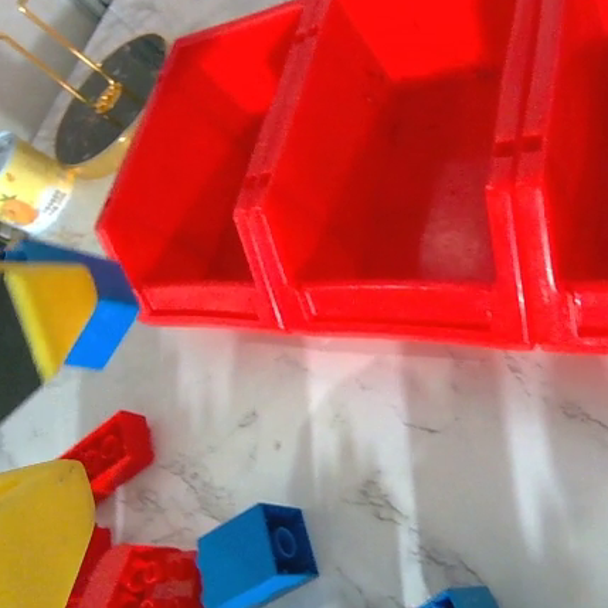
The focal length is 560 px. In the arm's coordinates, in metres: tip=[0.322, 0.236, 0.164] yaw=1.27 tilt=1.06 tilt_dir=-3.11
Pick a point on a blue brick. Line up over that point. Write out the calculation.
Blue brick: pixel (257, 556)
Spot straight below the gripper: (568, 555)
Gap right in the image ≈ -0.120 m
Gap up in the image ≈ 0.002 m
Image right, in the arm's axes = (cos(yaw), sin(yaw)) = (cos(1.27), sin(1.27)) = (0.296, 0.955)
Image up, in the arm's axes = (-sin(yaw), cos(yaw)) = (-0.955, 0.296)
Move = gap right · image right + gap up · image up = -0.120 · (0.296, 0.955) + 0.002 · (-0.955, 0.296) = (-0.037, -0.114) m
New position = tip + move = (0.322, 0.236) + (-0.037, -0.114) = (0.285, 0.122) m
Length of the move = √((-0.037)² + (-0.114)²) = 0.120 m
Lined up before the move (within 0.02 m)? 0.120 ≥ 0.02, so no
